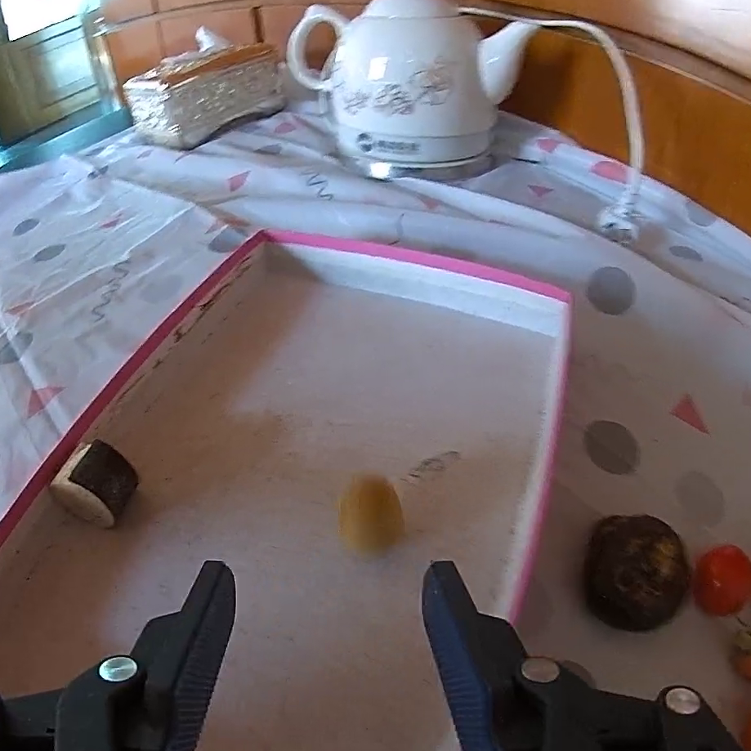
- If x runs from the photo's left edge rightward, is the dark round fruit located at column 637, row 574's x minus the small yellow fruit located at column 372, row 515's x positive?
1) yes
2) no
- 1)
- If the picture were mirrored horizontally, on which side of the dark round fruit located at column 637, row 574 would the small yellow fruit located at column 372, row 515 show up, right or left?
1) right
2) left
- 1)
- If the photo were flipped vertically, which side would the tomato located at column 725, row 578 be on, right or left?
1) left
2) right
- 2)
